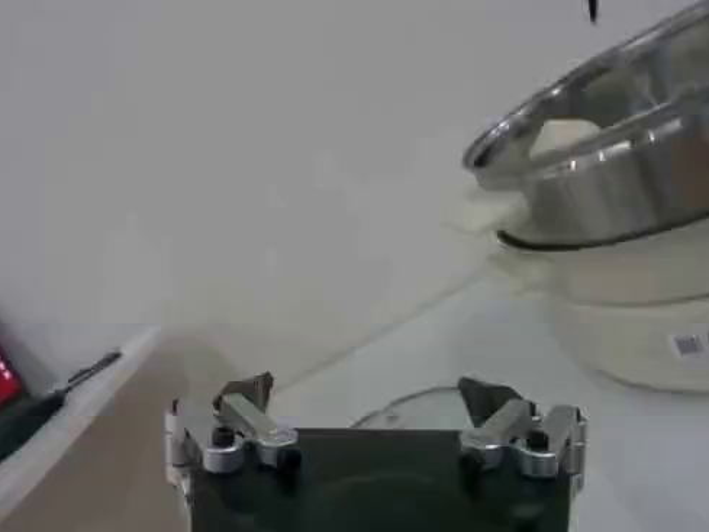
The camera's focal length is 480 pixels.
1. Give me the depth of pixel (x=36, y=384). Answer in cm.
78.2 centimetres
2. how far pixel (x=208, y=164) from pixel (x=563, y=112)
Answer in cm.
47.0 centimetres
3. checking depth order, pixel (x=119, y=447) or pixel (x=606, y=189) nearer the camera?
pixel (x=606, y=189)
4. Where along the depth axis is pixel (x=563, y=112), counting from the camera? Answer in cm.
49.7 centimetres
5. Taking depth into account, what's the distance between pixel (x=474, y=229) and pixel (x=54, y=105)? Answer in cm.
63.8 centimetres
6. Would you say pixel (x=208, y=164) or pixel (x=474, y=229) is farther from the camera?
pixel (x=208, y=164)
